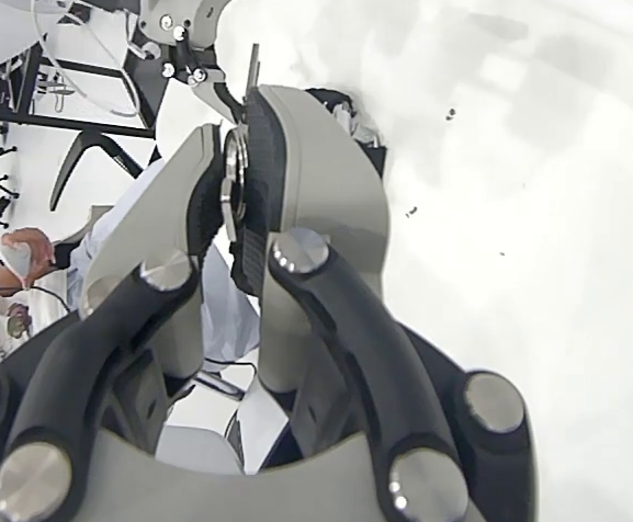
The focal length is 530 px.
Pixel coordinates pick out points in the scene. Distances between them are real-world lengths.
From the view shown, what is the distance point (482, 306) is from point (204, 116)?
17.51 inches

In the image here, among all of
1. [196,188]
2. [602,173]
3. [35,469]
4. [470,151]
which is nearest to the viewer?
[35,469]

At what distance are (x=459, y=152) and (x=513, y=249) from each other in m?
0.079

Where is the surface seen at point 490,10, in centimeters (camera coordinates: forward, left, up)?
(36.4, -12.8, 17.9)

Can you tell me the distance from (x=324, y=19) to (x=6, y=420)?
0.498 meters

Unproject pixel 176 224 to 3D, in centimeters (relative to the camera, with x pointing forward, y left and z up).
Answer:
(9.6, 2.6, 0.6)

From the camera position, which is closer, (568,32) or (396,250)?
(568,32)

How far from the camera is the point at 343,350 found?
0.258ft

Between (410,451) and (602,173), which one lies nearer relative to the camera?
(410,451)

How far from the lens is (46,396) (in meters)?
0.068

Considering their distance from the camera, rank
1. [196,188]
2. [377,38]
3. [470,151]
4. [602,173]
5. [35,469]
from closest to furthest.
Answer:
[35,469] < [196,188] < [602,173] < [470,151] < [377,38]

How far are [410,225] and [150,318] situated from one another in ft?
1.210

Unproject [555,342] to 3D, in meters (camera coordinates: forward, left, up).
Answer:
(0.358, -0.145, -0.049)

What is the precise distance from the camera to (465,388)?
0.262 ft

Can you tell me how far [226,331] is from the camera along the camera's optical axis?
857 millimetres

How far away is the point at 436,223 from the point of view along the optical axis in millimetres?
415

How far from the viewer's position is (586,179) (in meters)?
0.332

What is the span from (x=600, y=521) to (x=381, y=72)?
0.339 meters

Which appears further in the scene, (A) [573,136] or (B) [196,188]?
(A) [573,136]

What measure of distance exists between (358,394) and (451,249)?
34.6 cm

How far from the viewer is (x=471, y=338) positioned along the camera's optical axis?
402mm

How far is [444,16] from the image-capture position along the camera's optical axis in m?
0.392

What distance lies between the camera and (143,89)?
4.379ft
